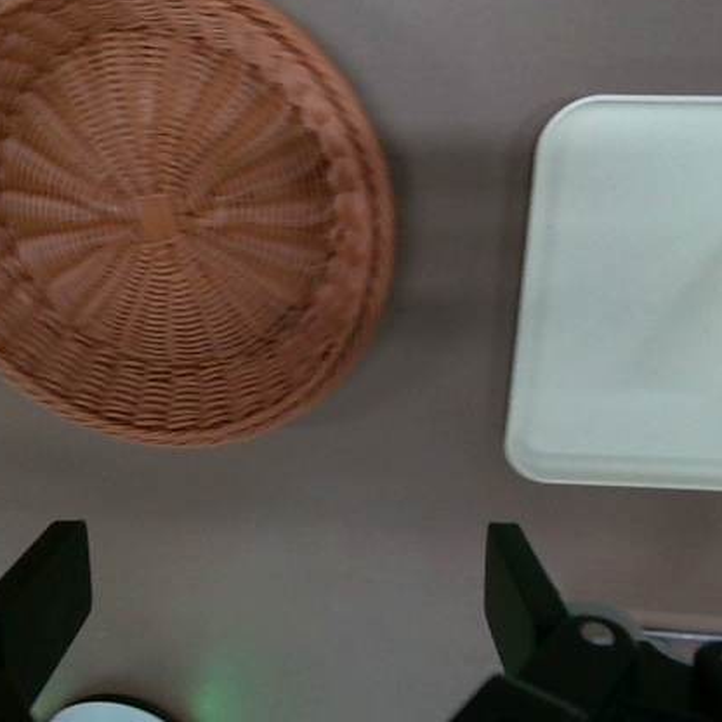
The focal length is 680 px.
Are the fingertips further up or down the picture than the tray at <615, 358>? down
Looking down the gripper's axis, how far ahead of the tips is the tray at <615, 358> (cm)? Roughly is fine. 29 centimetres
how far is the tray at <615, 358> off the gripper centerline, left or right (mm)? right: 196 millimetres
